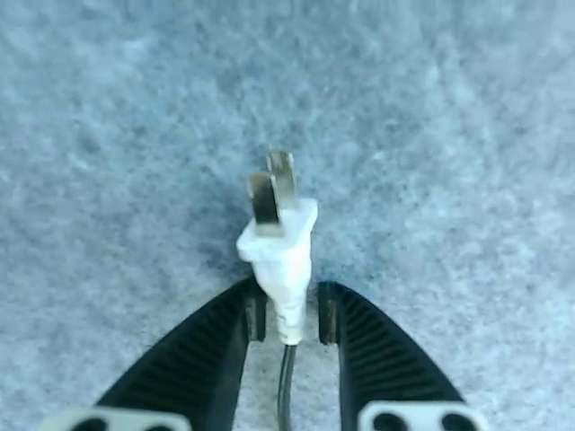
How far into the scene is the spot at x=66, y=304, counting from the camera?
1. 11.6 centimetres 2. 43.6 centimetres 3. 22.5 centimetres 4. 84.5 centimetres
1. 11.6 centimetres
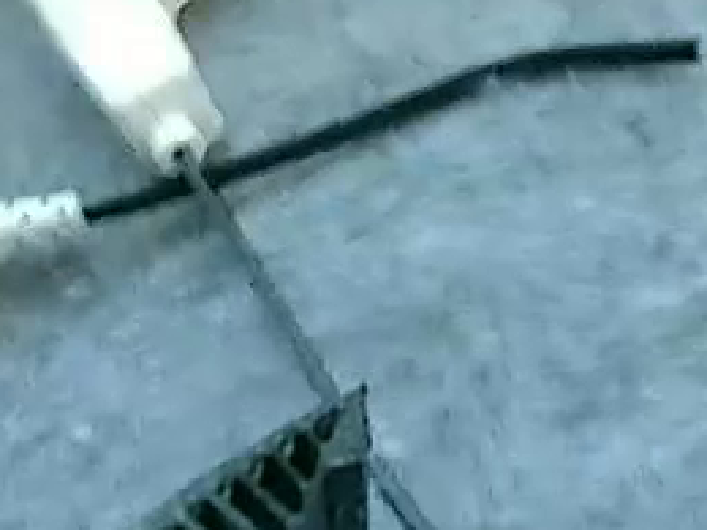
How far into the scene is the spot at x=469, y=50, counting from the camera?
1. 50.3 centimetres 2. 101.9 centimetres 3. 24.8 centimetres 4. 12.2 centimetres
3. 24.8 centimetres
